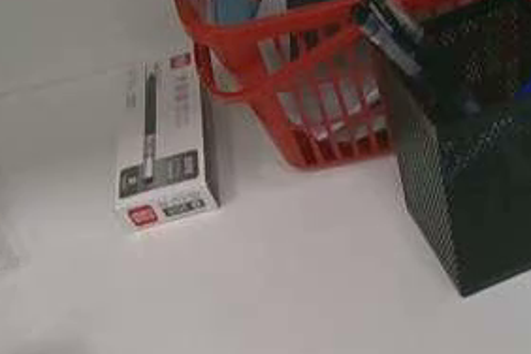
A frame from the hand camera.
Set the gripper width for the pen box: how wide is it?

5.9 cm

